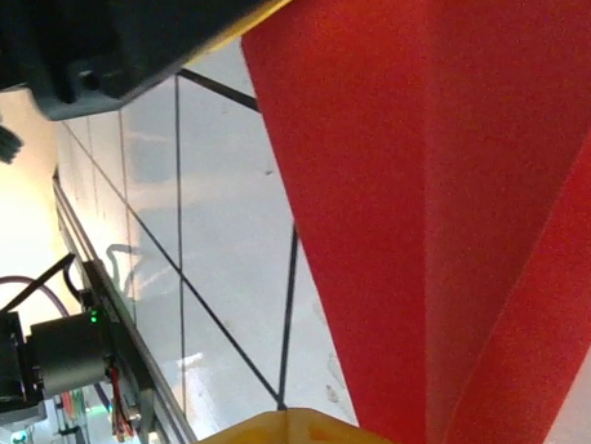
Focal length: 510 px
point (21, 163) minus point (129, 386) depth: 0.25m.
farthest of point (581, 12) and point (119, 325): Point (119, 325).
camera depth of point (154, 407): 0.36m.
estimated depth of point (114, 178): 0.35m.
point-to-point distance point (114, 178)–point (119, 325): 0.13m.
